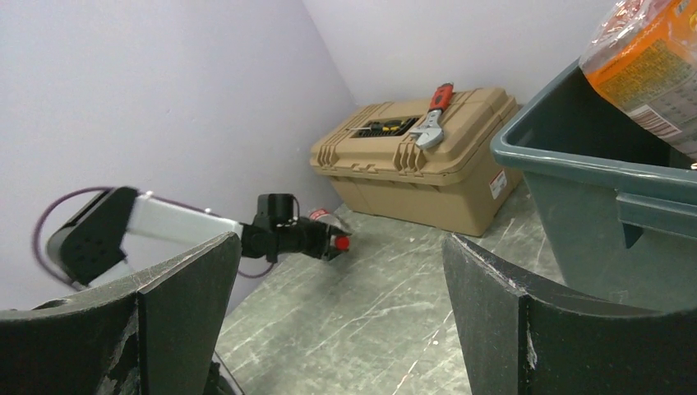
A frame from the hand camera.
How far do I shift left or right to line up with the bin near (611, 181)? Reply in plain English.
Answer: For the bin near (611, 181): 0.144 m to the right.
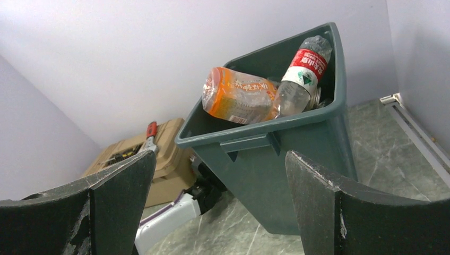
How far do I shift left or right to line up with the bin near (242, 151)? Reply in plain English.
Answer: For the bin near (242, 151): 0.026 m to the right.
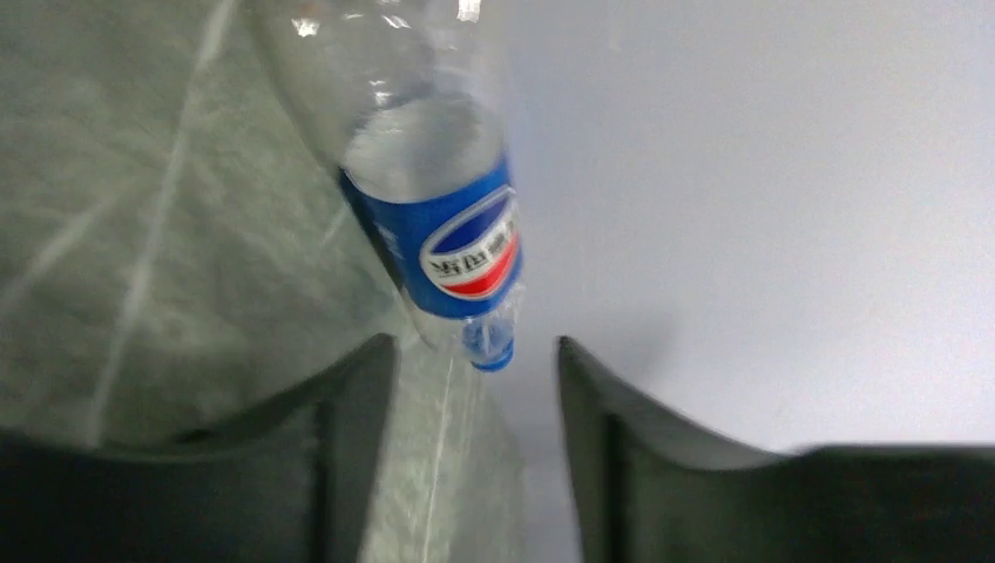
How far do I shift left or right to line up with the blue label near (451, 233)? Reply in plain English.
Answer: For the blue label near (451, 233): 0.010 m to the left.
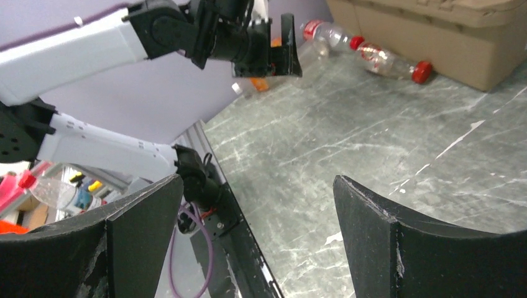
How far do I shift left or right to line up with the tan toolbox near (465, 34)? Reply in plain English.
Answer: For the tan toolbox near (465, 34): 0.297 m to the right.
